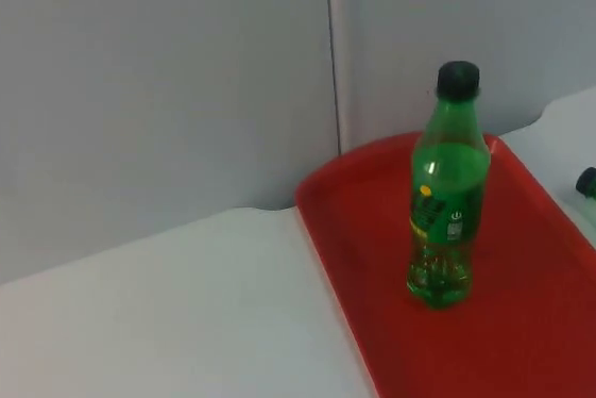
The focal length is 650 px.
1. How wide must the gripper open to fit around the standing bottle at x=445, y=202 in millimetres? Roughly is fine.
56 millimeters.
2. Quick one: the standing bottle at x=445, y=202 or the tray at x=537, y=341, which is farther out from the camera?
The tray.
